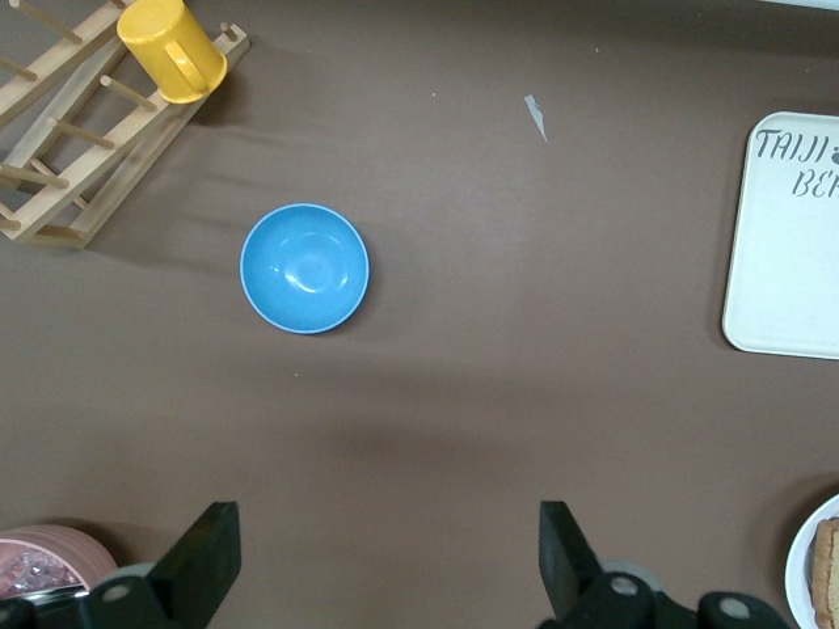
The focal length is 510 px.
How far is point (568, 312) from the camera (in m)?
0.577
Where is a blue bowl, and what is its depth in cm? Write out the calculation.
Position in the image: (304, 269)
Edges: (258, 222), (351, 315)
Size in pixels = √((351 - 258)² + (315 - 222)²) = 132 px
True size ≈ 13.7 cm
Distance from the camera = focal length × true size / size in pixels = 510 × 13.7 / 132 = 52.9 cm
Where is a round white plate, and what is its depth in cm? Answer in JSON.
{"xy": [800, 562], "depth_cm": 57.1}
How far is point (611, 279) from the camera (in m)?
0.574
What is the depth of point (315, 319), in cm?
55.7
